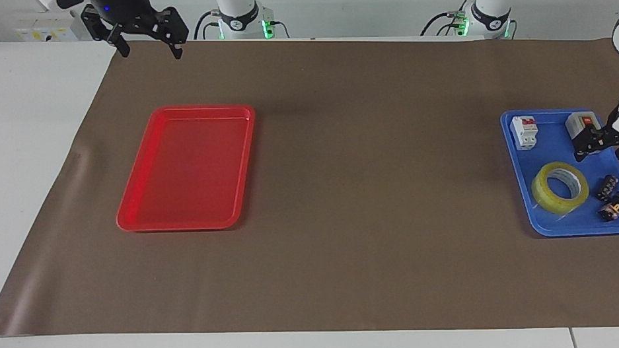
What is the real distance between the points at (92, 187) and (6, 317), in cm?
28.3
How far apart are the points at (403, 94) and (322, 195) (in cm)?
37.2
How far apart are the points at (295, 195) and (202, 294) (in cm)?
27.3
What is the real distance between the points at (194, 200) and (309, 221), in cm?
27.1
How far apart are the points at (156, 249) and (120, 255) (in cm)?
7.2
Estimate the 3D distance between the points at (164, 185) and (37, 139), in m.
0.374
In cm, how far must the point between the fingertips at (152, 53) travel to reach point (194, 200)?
36.8
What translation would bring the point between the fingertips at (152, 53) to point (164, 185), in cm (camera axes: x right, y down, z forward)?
-9.5, 27.3, 22.8
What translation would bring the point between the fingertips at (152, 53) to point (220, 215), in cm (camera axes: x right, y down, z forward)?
5.1, 33.3, 18.8
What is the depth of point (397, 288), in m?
0.830
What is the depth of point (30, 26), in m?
1.840
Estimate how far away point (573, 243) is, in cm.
88.8
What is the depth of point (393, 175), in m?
0.986
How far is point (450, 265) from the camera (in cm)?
85.9
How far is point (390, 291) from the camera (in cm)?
82.6
